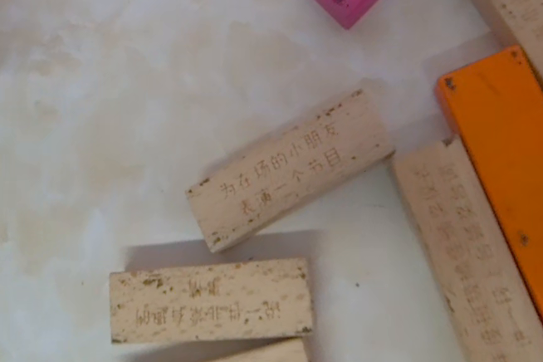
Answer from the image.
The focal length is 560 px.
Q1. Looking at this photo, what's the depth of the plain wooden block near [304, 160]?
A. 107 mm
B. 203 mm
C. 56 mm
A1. B

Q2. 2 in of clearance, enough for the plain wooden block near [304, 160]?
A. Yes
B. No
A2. A

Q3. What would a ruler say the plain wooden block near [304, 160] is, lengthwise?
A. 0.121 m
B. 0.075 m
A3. B

